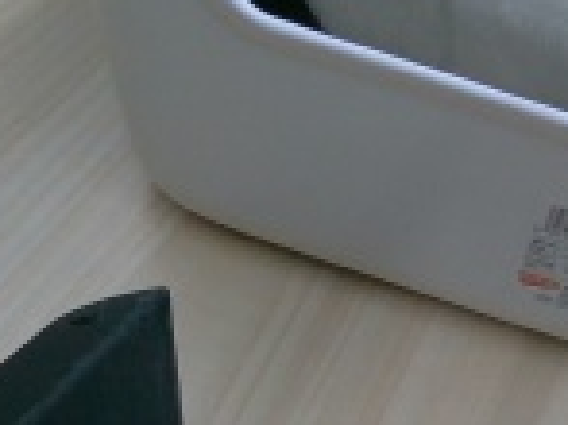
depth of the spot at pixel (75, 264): 24cm
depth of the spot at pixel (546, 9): 18cm
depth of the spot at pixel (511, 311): 21cm
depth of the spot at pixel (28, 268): 24cm
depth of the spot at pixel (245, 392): 21cm
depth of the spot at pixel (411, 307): 23cm
